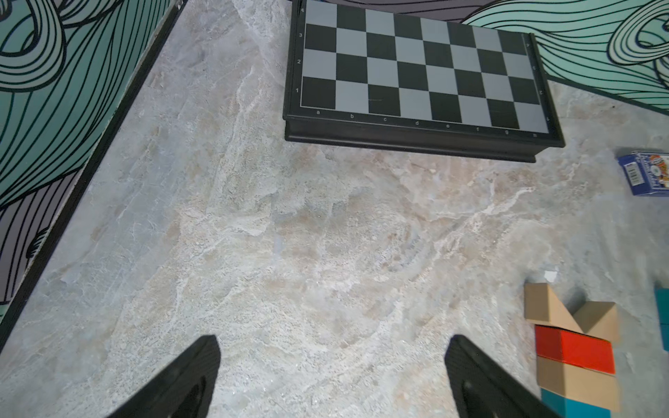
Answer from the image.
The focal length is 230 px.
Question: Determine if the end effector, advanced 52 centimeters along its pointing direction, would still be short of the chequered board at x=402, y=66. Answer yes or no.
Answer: No.

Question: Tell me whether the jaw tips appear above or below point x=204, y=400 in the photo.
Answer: Above.

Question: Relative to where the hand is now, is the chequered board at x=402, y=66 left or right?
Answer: right

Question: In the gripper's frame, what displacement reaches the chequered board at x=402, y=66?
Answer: Right 9.5 centimeters; up 11.0 centimeters; forward 29.0 centimeters.

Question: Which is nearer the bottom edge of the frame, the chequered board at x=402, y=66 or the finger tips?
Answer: The finger tips.

